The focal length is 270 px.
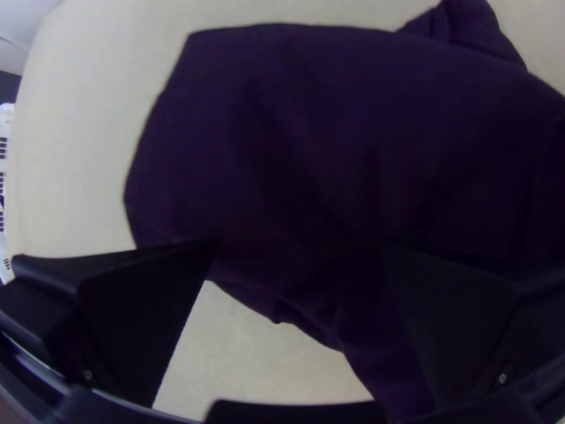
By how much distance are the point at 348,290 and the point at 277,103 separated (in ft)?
0.335

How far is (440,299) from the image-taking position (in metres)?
0.066

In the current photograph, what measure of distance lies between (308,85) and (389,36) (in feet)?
0.180

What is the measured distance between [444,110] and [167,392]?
35.2cm

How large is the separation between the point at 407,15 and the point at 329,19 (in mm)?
56

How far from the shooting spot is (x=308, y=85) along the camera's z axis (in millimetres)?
126

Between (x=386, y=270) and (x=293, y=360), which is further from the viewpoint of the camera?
(x=293, y=360)

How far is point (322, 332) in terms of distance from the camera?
0.472ft

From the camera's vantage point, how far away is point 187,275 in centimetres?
9.1

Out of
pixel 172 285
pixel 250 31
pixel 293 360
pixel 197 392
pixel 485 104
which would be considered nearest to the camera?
pixel 172 285

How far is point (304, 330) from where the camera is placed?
15.0cm

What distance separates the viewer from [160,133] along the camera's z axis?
154mm

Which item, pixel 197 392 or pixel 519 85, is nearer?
pixel 519 85

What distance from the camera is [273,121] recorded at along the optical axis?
13.1 centimetres

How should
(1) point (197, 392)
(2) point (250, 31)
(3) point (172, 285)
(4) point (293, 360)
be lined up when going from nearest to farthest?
(3) point (172, 285)
(2) point (250, 31)
(4) point (293, 360)
(1) point (197, 392)

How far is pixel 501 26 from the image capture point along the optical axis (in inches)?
4.10

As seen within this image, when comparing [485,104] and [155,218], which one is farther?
[155,218]

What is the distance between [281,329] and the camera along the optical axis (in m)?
0.179

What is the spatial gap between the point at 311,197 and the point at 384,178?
0.037m

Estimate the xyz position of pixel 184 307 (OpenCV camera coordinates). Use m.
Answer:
(-0.035, 0.035, 0.089)

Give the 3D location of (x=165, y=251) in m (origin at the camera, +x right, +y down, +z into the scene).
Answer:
(-0.036, 0.013, 0.078)

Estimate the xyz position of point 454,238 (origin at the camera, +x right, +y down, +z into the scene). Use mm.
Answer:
(87, 16, 117)

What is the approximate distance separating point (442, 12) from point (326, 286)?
17.3 cm
